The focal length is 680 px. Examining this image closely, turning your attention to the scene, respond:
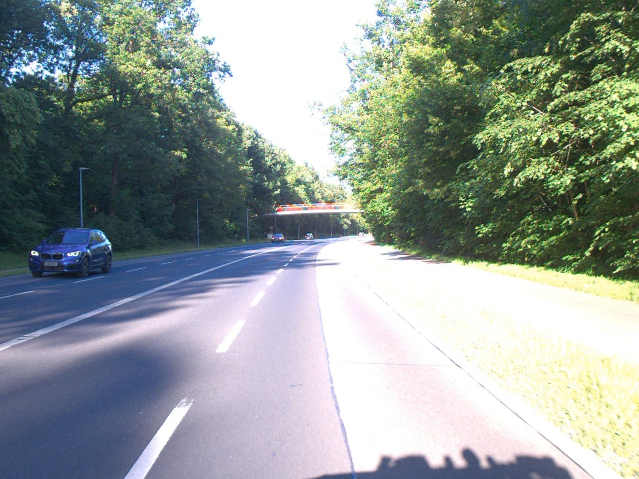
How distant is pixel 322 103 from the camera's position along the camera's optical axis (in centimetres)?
6008

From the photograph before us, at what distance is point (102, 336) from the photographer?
10116 mm

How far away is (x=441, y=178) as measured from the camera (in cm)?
3152

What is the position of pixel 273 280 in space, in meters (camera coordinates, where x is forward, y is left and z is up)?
(21.97, 1.47, -1.26)

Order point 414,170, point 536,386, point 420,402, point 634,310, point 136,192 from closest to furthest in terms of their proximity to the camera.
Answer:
point 420,402
point 536,386
point 634,310
point 414,170
point 136,192

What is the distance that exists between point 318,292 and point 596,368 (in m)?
11.1

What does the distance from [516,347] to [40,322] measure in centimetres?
781

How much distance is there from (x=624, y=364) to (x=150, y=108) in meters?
54.3

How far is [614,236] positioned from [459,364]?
37.7 ft

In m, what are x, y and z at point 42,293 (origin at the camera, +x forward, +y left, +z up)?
(17.27, 7.03, -1.30)

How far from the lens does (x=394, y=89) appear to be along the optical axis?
115ft

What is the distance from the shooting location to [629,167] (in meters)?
15.2

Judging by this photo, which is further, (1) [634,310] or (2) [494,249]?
(2) [494,249]

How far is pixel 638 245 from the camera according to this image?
19.2 metres

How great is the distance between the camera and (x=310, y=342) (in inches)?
382

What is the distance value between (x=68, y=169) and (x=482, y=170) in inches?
1176

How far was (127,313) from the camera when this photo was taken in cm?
1303

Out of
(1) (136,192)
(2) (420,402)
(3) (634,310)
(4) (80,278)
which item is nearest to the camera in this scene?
(2) (420,402)

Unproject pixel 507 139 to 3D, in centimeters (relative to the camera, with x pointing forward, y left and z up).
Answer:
(2076, -569, 290)

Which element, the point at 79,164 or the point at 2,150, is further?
the point at 79,164

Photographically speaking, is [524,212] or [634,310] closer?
[634,310]

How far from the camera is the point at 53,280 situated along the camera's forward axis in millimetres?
21412

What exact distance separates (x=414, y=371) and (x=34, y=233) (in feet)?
119
